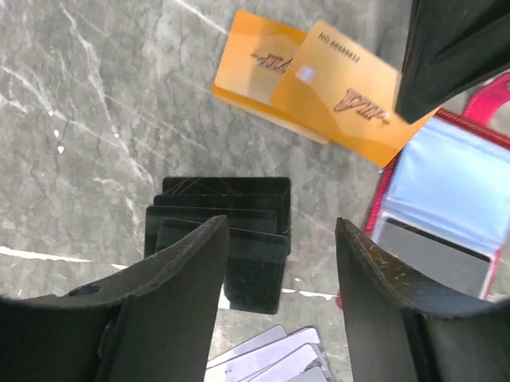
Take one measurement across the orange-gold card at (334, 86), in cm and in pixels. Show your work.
Actual size ≈ 8.4 cm
Edges: (293, 59), (411, 138)
Size in pixels = √((411 − 293)² + (138 − 59)²) = 142 px
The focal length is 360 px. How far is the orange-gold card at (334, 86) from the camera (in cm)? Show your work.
Distance from the camera = focal length × actual size ÷ size in pixels = 360 × 8.4 ÷ 142 = 21.3 cm
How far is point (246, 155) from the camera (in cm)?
24.7
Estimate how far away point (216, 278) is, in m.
0.132
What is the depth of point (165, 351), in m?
0.081
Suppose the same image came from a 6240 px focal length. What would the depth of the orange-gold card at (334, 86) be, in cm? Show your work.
Distance from the camera = focal length × actual size ÷ size in pixels = 6240 × 8.4 ÷ 142 = 369.1 cm
